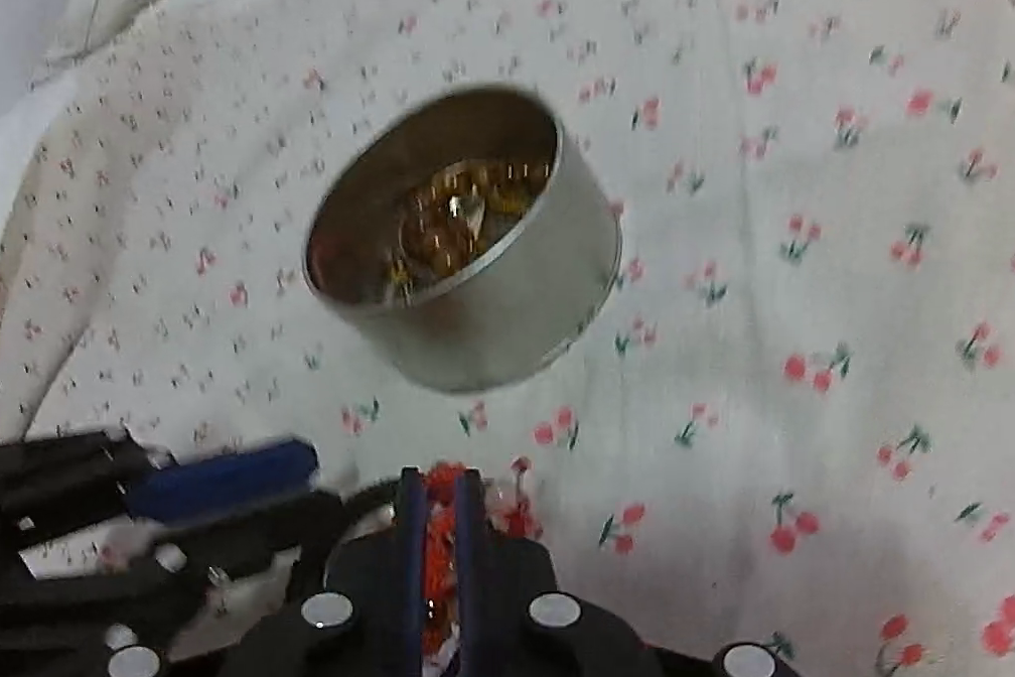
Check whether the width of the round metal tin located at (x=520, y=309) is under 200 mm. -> Yes.
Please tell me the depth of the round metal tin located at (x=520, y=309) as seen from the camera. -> 17.7 cm.
